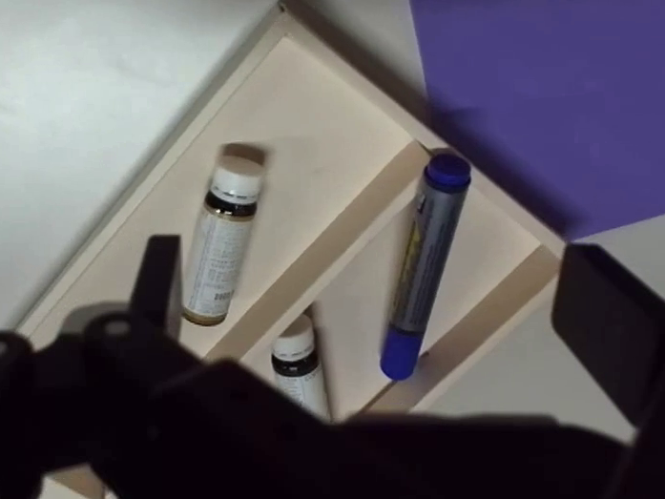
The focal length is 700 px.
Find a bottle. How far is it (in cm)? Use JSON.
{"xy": [227, 213], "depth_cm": 30.3}
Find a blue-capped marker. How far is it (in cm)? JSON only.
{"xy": [448, 170], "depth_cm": 29.9}
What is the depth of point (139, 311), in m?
0.125
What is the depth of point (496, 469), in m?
0.087
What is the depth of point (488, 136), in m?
0.319
